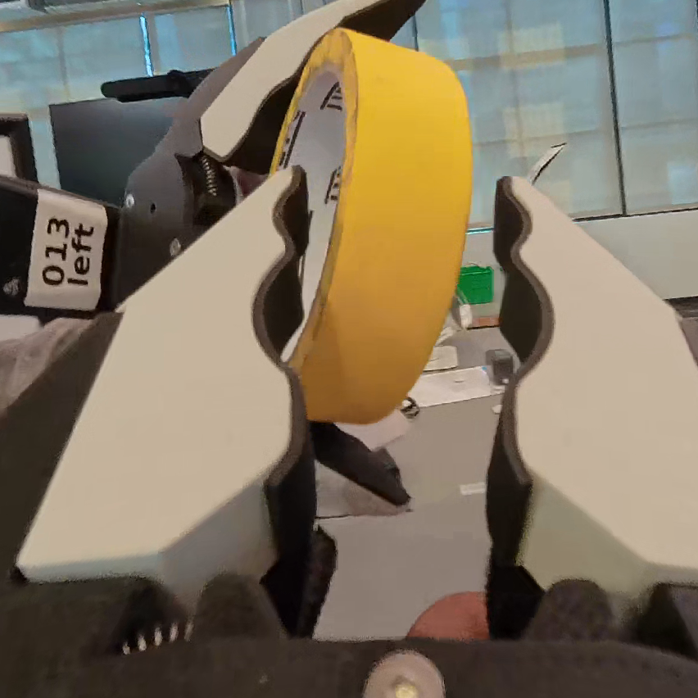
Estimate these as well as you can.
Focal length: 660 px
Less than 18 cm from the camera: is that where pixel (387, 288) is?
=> yes
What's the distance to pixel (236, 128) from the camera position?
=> about 20.3 cm
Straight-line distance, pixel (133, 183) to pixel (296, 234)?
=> about 15.1 cm
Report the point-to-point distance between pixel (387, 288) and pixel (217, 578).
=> about 7.1 cm
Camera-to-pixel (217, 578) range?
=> about 6.6 cm
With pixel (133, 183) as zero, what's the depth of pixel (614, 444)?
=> about -17.1 cm
